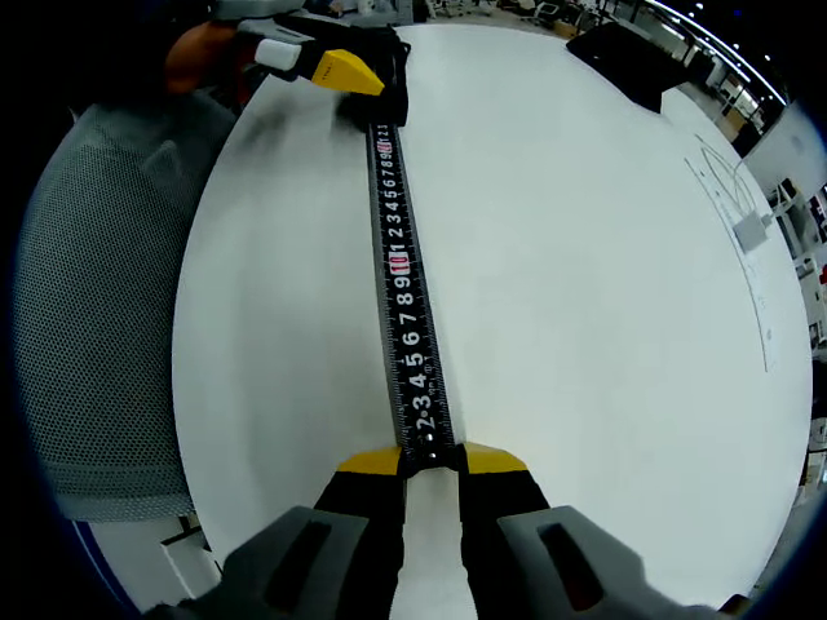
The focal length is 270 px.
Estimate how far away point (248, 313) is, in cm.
14.5
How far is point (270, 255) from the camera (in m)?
0.15
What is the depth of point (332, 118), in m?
0.20
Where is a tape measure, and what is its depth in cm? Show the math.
Position in the image: (408, 336)
Edges: (379, 302), (426, 294)
Size in pixels = √((426 - 379)² + (302 - 294)²) = 48 px
Real size ≈ 2.4 cm
Depth = focal length · real size / size in pixels = 270 · 2.4 / 48 = 13.5 cm
